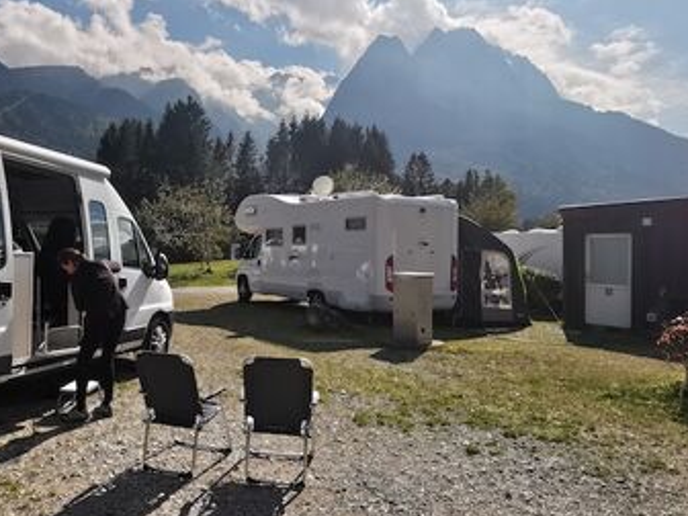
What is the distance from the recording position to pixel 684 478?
19.5 feet

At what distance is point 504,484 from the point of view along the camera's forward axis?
5.58 metres

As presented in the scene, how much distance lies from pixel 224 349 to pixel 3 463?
6450mm

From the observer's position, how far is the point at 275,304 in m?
20.0

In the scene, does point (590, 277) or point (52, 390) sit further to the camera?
point (590, 277)

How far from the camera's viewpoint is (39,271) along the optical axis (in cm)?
701

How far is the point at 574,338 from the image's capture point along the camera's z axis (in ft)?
50.1

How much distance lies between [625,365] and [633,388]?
98.9 inches

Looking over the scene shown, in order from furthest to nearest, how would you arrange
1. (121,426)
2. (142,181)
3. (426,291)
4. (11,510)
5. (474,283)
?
(142,181)
(474,283)
(426,291)
(121,426)
(11,510)

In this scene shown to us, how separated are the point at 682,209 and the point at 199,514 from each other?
1385cm

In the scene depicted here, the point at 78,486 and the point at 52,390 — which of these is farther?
the point at 52,390

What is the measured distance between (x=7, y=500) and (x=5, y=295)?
6.08 feet

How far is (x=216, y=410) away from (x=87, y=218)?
10.3 ft

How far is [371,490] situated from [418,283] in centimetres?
738

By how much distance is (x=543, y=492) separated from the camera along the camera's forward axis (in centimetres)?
546

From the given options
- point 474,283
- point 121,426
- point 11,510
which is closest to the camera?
point 11,510

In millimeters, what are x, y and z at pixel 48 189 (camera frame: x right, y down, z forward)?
(-3456, -802, 7707)

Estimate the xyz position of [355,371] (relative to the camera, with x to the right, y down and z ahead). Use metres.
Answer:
(0.13, 1.56, 9.79)

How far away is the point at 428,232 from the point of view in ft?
49.4

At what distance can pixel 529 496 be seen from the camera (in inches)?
210

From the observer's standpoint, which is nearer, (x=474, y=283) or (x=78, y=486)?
(x=78, y=486)

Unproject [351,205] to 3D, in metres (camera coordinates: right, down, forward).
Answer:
(0.11, -1.09, 14.71)

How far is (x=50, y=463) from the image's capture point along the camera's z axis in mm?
5255
